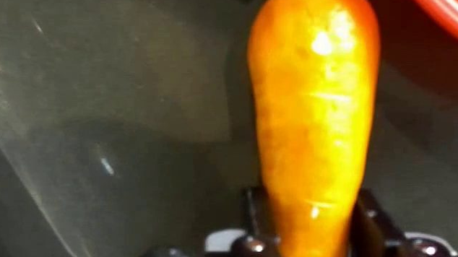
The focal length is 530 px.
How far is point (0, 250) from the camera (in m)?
0.207
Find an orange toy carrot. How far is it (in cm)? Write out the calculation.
Pixel: (317, 84)
Edges: (258, 146), (366, 157)
Size in pixels = √((366 − 258)² + (157 − 146)²) = 109 px
Physical size ≈ 3.2 cm
Distance from the camera = focal length × physical size ÷ size in pixels = 530 × 3.2 ÷ 109 = 15.6 cm
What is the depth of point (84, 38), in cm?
20.6
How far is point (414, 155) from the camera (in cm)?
18.6
